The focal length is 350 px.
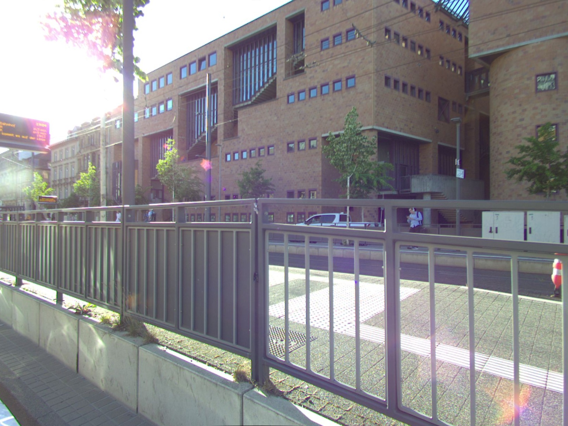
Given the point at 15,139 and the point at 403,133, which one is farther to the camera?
the point at 403,133

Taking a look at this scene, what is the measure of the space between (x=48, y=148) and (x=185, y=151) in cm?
3677

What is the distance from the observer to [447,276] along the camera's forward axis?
28.7 ft

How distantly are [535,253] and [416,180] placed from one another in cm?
1990

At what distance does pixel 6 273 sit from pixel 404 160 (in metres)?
32.1

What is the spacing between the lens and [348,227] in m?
17.8

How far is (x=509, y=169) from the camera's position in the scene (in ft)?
85.0

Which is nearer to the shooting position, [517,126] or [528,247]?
[528,247]

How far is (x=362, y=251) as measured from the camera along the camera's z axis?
39.8ft

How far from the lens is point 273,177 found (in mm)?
33910

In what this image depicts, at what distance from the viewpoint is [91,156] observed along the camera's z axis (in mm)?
56093

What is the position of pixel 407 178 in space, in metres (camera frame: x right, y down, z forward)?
(11.14, -3.02, 33.15)

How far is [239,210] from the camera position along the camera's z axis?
3662 cm

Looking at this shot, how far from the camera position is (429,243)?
1380 cm

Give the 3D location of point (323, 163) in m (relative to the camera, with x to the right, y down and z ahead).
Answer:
(3.33, -4.20, 30.99)

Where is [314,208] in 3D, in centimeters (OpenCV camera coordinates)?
(261, -33, 3105)

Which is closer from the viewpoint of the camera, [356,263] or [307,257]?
[356,263]

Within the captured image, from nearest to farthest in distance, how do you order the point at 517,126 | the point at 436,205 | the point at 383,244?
the point at 383,244 → the point at 517,126 → the point at 436,205

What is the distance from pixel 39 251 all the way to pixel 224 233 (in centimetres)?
1635

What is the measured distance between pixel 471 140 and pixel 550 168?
802 inches

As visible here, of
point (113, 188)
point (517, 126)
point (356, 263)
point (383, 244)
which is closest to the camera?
point (356, 263)

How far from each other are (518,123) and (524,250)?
1735 cm

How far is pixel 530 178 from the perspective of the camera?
2138 centimetres
